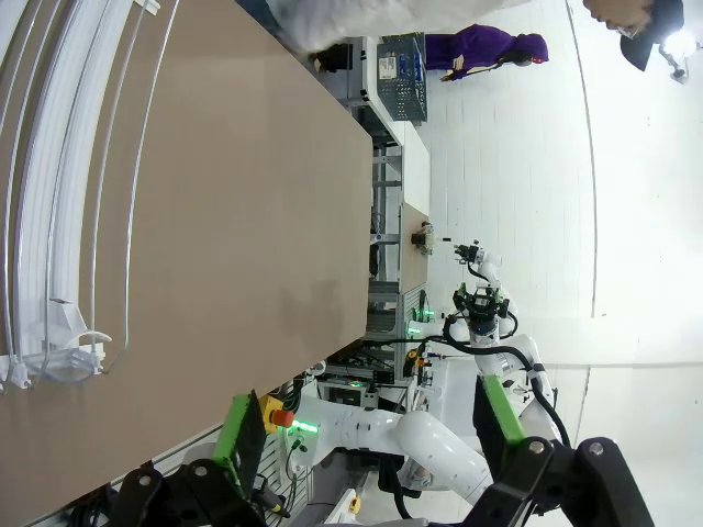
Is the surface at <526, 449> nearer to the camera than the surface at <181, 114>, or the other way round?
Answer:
The surface at <526, 449>
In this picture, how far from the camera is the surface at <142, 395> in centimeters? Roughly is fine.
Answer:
~37 centimeters
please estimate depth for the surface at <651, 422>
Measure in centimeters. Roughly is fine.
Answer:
~346 centimeters
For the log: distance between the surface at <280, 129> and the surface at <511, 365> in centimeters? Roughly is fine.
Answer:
~88 centimeters
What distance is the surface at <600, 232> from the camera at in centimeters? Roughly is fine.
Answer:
~389 centimeters
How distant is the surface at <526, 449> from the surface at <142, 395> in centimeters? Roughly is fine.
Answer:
~39 centimeters
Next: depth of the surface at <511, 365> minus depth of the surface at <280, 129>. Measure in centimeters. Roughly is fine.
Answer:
~45 centimeters
